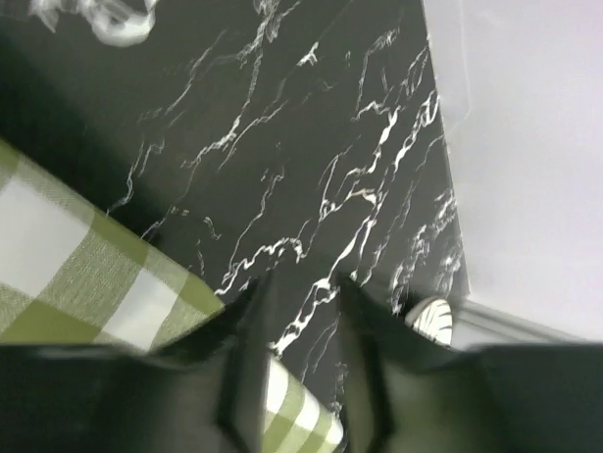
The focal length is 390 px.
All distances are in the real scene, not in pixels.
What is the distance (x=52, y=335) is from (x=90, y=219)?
36 mm

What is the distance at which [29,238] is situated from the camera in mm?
104

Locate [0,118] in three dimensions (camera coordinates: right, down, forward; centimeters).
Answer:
(-8.3, -3.0, 10.7)

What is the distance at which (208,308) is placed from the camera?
6.49 inches

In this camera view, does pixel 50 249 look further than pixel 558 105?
No

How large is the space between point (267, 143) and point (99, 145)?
0.262 feet

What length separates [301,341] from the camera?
0.833 ft

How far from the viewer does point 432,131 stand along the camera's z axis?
347 millimetres

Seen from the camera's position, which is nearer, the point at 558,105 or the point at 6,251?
the point at 6,251

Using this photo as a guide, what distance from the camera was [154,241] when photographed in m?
0.153

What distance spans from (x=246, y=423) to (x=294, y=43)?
170 mm

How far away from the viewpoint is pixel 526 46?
268 millimetres

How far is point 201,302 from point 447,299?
435mm

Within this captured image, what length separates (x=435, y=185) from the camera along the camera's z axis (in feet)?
1.254

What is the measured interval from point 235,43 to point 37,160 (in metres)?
0.089

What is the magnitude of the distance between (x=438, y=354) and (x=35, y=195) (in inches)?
4.29

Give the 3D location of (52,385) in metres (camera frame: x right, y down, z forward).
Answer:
(-0.021, 0.014, 0.033)

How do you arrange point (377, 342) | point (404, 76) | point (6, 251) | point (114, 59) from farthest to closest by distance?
point (404, 76)
point (114, 59)
point (6, 251)
point (377, 342)

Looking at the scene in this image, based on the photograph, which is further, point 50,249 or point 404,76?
point 404,76

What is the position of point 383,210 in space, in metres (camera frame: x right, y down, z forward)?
(0.065, -0.013, 0.305)

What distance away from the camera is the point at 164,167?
14.9 cm

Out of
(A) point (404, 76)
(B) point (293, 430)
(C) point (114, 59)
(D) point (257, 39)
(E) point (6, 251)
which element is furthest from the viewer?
(A) point (404, 76)

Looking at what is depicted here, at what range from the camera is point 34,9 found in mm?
107
